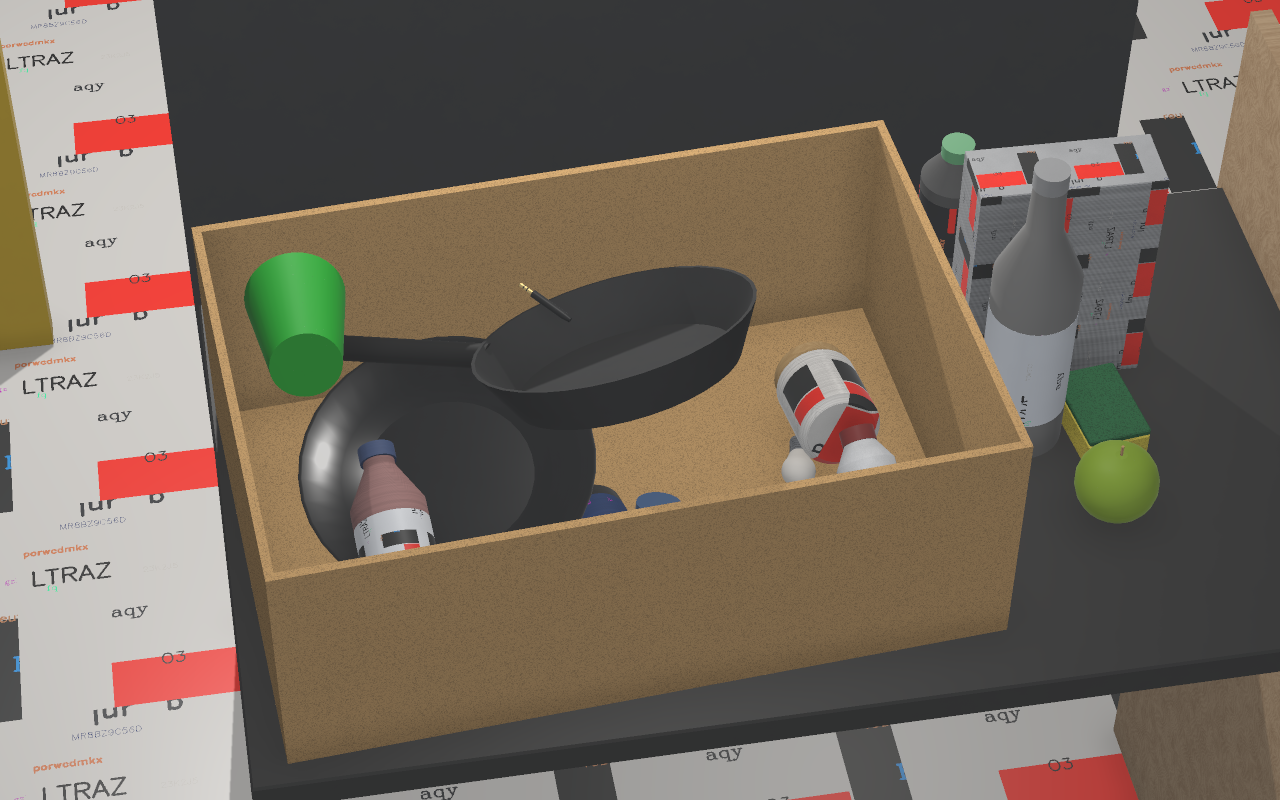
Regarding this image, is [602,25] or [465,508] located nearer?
[465,508]

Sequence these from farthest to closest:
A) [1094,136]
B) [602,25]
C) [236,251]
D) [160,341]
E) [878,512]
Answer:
1. [160,341]
2. [1094,136]
3. [602,25]
4. [236,251]
5. [878,512]

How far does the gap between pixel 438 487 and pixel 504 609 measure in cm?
20.3

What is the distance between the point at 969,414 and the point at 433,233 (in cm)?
48.1

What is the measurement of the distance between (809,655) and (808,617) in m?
0.05

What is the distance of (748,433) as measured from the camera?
104.62 inches

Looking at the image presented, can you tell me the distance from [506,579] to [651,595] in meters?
0.12

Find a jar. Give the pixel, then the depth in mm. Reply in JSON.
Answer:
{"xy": [822, 398], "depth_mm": 2561}

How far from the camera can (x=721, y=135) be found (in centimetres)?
317.9

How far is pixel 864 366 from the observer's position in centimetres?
271.6

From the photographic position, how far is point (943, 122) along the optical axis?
10.567ft

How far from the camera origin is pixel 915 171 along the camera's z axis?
10.709 ft

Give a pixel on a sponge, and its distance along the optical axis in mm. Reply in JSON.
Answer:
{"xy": [1101, 409], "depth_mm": 2636}

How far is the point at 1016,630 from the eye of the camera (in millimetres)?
2506

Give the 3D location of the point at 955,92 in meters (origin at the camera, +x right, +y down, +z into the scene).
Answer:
(0.332, -0.324, 3.193)

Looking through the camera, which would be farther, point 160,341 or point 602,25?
point 160,341

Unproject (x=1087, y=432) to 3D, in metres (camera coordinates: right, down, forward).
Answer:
(0.386, 0.028, 2.617)

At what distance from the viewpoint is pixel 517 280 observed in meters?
2.64

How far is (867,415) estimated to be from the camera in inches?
101.26
